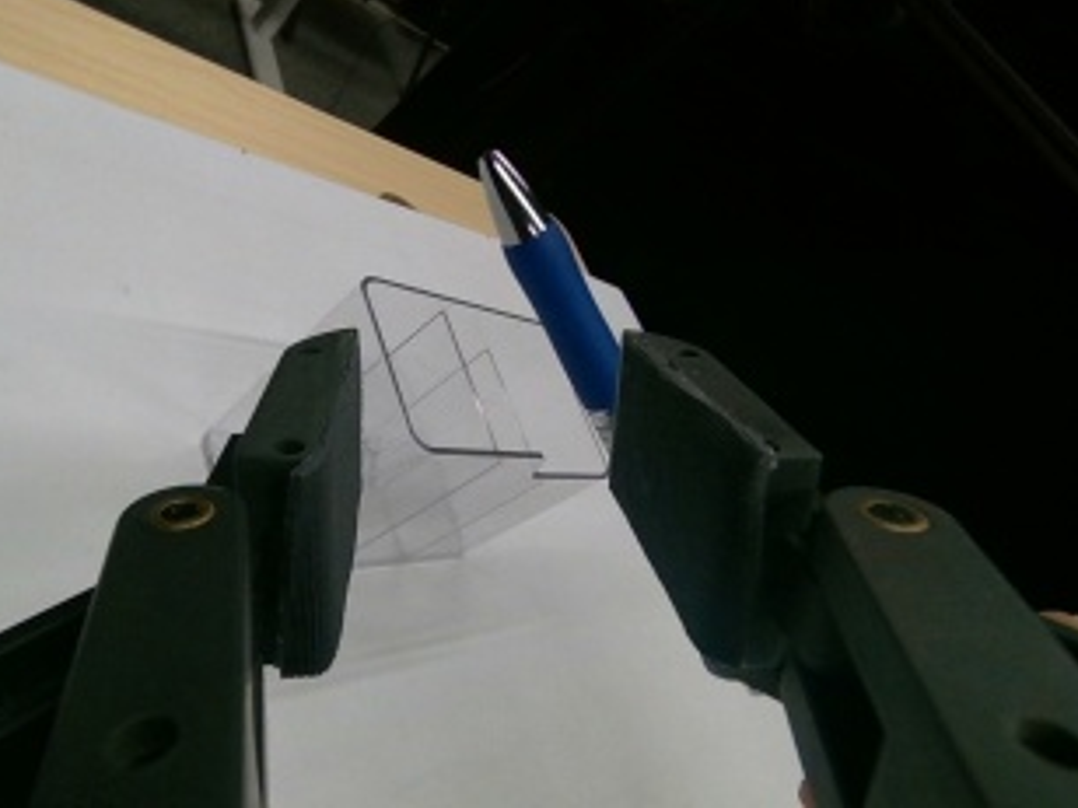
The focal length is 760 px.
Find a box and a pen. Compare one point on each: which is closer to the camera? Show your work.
Box: at (449, 424), depth ≈ 26.4 cm
Pen: at (565, 302), depth ≈ 14.4 cm
Depths: 14.4 < 26.4
Answer: pen
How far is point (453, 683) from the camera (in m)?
0.314
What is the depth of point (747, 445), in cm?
7.9
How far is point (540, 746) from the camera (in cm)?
33.0
